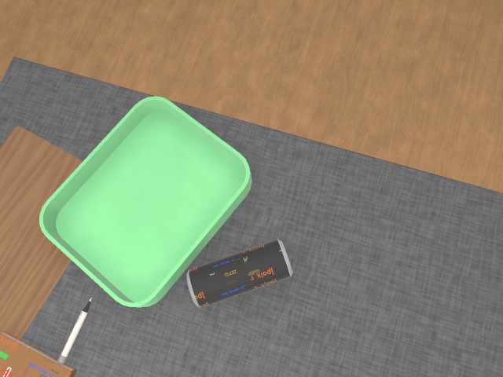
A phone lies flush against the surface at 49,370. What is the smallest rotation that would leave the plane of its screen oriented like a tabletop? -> 0 degrees
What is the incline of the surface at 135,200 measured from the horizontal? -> 0 degrees
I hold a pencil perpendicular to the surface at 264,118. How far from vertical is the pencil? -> 0 degrees
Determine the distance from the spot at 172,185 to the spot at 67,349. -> 26.4 cm
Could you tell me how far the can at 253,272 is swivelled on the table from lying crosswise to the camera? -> 18 degrees
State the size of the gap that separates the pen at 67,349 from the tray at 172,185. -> 2.6 cm
